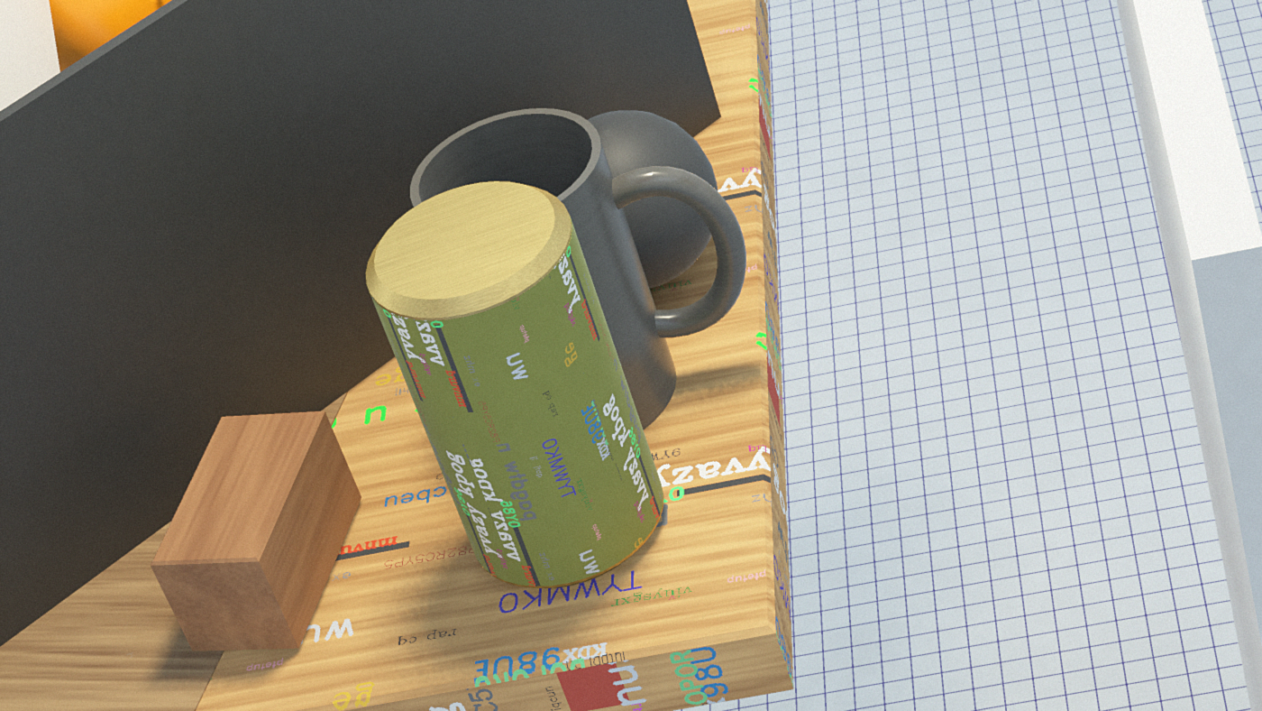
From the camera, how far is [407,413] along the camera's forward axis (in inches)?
41.20

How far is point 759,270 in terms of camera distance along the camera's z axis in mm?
1059

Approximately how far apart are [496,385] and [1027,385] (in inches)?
43.82

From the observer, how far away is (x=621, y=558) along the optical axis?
3.109 feet

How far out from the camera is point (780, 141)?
226.5 cm

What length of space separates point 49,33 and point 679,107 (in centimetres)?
24.0

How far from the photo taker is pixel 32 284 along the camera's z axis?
3.158 feet

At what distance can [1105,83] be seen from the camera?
87.04 inches

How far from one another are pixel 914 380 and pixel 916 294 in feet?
0.309

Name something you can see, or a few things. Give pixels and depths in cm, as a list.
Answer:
- can [517, 383]: 89.6 cm

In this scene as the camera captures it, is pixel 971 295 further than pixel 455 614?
Yes

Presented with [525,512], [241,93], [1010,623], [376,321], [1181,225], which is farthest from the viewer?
[1010,623]

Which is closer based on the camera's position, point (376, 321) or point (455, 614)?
point (455, 614)

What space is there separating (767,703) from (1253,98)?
25.50 inches

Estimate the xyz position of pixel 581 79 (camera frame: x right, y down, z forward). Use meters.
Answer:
(-0.018, -0.102, 1.087)

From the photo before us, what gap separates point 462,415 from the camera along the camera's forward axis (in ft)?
2.972

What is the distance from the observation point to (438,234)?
2.979ft

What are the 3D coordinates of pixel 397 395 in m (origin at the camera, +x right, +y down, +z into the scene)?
(-0.084, 0.014, 1.056)
